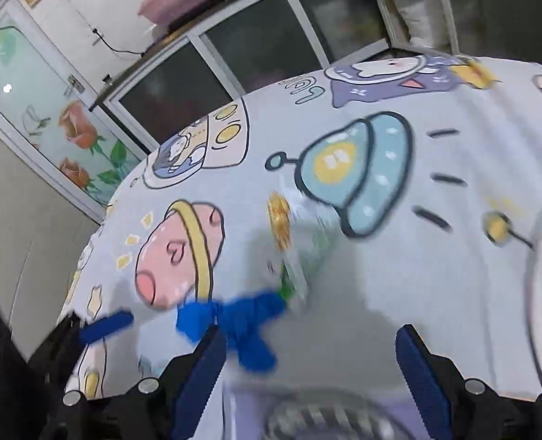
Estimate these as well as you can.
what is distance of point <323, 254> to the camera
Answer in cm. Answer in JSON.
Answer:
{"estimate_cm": 23.1}
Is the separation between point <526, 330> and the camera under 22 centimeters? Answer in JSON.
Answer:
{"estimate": true}
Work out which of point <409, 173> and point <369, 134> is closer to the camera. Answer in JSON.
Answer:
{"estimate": "point <409, 173>"}
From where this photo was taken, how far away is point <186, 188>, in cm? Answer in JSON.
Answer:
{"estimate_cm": 41.1}
